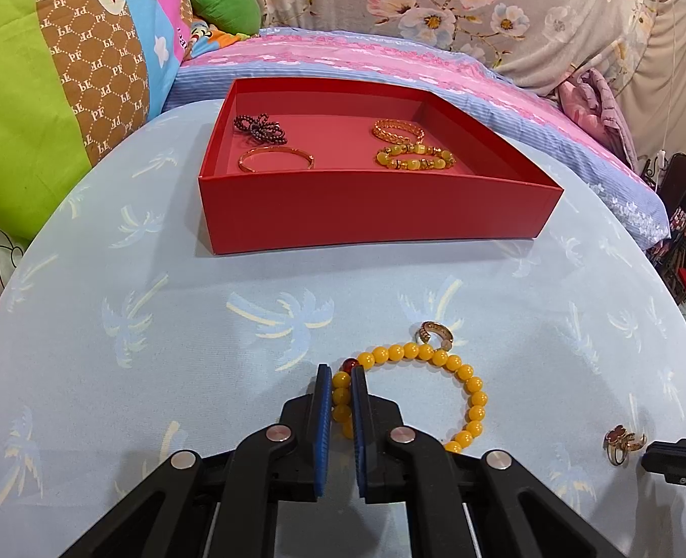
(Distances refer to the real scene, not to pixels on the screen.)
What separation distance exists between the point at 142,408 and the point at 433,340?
138 mm

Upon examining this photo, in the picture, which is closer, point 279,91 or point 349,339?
point 349,339

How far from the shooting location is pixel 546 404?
127mm

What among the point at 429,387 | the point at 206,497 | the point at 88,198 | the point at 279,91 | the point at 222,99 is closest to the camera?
the point at 206,497

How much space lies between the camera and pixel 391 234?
0.182 metres

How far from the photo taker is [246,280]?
0.155m

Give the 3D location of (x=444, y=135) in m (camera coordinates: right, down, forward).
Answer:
(0.117, -0.167, 0.321)

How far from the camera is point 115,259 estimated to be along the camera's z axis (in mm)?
151

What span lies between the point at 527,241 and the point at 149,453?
0.276m

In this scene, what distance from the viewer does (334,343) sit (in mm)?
138

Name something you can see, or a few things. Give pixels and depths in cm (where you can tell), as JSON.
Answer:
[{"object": "yellow bead bracelet", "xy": [441, 384]}, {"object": "red box", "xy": [375, 212], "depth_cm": 16.6}]

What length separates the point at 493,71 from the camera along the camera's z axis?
0.979 metres

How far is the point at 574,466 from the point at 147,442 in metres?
0.199

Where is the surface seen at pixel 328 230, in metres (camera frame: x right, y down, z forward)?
(-0.008, -0.026, 0.169)

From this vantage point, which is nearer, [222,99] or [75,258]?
[75,258]

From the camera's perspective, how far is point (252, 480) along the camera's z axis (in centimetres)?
5.9

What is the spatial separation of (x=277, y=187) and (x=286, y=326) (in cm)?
6.5

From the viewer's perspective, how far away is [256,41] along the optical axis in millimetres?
633
